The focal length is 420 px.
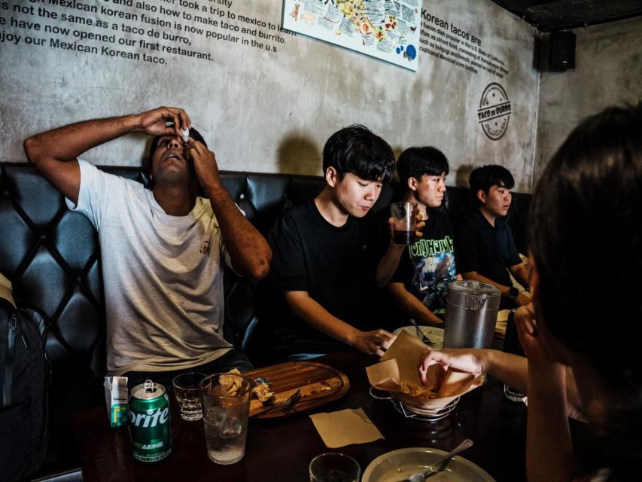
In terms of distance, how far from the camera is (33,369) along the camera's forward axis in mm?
1093

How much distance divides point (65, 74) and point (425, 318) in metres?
1.92

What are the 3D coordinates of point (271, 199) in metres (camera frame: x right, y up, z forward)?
(-0.25, 0.21, 2.14)

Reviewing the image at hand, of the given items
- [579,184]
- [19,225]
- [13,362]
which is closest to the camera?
[579,184]

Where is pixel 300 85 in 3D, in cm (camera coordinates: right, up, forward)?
(-12, 90, 244)

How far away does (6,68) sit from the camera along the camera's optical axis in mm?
1586

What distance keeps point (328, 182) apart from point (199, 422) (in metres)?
1.27

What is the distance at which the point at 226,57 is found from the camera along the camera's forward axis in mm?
2128

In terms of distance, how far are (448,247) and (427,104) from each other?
1.26 metres

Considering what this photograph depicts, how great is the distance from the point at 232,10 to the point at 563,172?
2.05 m

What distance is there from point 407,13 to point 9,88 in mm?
2374

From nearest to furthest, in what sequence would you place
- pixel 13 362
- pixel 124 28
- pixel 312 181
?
pixel 13 362, pixel 124 28, pixel 312 181

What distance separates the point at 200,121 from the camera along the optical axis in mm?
2086

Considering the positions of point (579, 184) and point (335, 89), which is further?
point (335, 89)

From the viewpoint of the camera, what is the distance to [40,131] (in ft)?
5.49

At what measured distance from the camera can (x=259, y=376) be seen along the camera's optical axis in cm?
113

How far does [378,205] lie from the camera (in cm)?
254

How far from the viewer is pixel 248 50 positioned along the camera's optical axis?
219cm

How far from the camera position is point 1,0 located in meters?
1.54

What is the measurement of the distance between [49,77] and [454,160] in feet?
9.38

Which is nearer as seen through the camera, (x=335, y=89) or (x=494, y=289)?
(x=494, y=289)

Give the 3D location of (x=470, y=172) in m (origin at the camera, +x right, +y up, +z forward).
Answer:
(1.27, 0.59, 3.65)

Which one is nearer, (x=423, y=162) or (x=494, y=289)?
(x=494, y=289)
